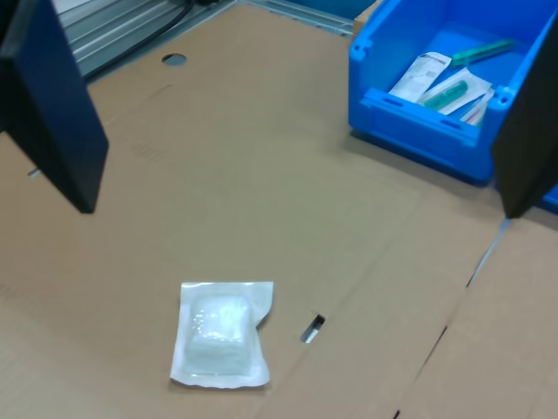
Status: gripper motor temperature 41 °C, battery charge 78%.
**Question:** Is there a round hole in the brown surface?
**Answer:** Yes, there is.

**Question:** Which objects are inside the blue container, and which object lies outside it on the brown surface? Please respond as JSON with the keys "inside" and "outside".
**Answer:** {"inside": "green and white items, some in wrappers", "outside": "a white and clear packet"}

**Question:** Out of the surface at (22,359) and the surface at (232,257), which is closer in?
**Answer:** the surface at (22,359)

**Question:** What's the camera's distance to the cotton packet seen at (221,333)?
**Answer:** 0.385 m

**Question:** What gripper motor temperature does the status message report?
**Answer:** 41 °C

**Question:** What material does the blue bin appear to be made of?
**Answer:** The blue bin appears to be made of plastic.

